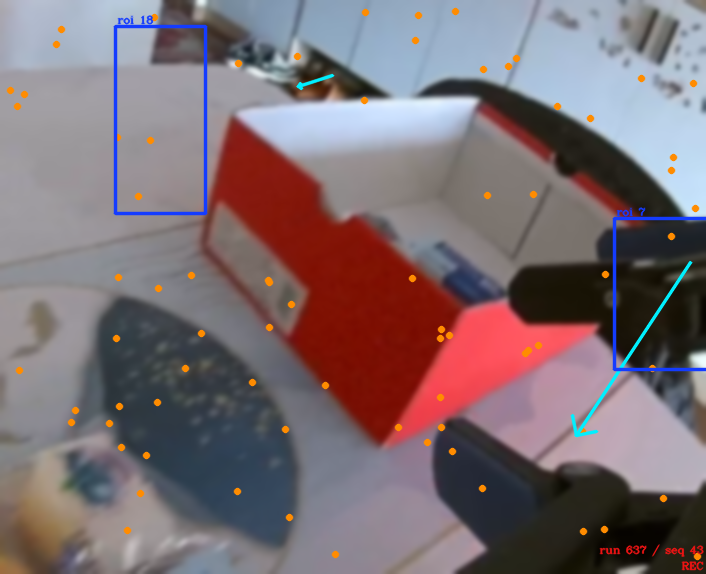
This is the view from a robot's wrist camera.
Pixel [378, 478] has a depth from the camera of 39.0 cm.
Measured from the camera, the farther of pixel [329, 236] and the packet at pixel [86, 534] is pixel [329, 236].
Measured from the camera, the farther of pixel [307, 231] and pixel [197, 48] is pixel [197, 48].
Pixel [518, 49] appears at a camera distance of 216.4 cm.
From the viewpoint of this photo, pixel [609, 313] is 20.7 cm away.
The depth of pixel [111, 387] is 37.3 cm.
